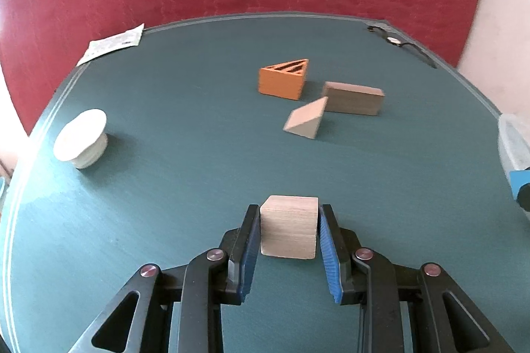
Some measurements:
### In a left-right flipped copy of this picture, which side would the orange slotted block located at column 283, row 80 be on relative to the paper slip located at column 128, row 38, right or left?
left

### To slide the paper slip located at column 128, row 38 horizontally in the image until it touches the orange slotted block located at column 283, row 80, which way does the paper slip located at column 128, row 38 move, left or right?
right

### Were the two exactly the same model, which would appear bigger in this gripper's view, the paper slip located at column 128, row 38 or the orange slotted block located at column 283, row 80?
the orange slotted block

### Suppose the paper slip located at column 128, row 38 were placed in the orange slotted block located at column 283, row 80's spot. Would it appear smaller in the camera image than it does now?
no

